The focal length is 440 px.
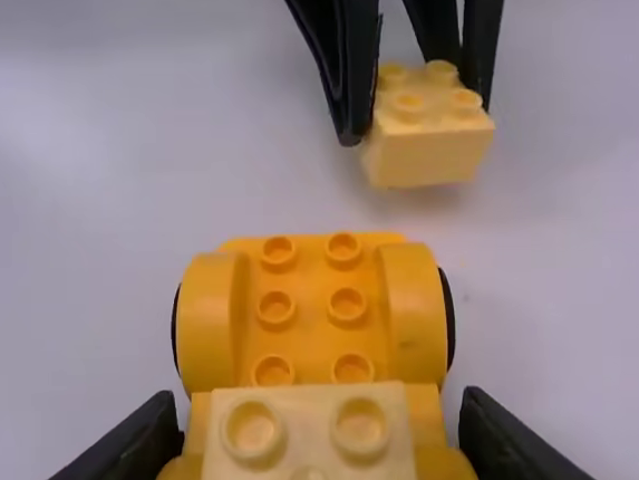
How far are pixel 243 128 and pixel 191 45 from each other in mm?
79

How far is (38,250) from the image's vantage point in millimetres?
144

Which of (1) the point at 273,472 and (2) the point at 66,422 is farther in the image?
(2) the point at 66,422

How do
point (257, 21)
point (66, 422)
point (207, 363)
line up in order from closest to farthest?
1. point (207, 363)
2. point (66, 422)
3. point (257, 21)

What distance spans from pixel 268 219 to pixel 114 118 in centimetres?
9.4

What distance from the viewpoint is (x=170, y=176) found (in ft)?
0.535

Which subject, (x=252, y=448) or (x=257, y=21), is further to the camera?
(x=257, y=21)

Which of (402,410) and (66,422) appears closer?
(402,410)

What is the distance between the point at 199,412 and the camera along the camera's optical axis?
0.084 m

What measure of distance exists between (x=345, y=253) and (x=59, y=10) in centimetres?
25.9

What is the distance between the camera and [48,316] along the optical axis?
0.419ft

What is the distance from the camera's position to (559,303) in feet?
0.401

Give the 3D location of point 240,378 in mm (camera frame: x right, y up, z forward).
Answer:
(-16, -29, 89)

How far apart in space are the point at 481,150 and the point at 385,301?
57mm

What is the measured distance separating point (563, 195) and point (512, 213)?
0.020 m

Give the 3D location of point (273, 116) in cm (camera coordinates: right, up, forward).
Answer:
(-1.9, 5.1, 18.3)

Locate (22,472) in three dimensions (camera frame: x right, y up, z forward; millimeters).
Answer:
(-71, -55, 101)

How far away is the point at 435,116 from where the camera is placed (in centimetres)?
12.1

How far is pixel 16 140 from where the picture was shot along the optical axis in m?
0.183

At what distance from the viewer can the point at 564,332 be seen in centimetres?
11.7

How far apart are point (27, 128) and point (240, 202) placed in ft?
0.358

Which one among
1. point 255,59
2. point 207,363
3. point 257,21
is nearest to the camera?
point 207,363

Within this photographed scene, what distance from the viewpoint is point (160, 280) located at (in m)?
0.134
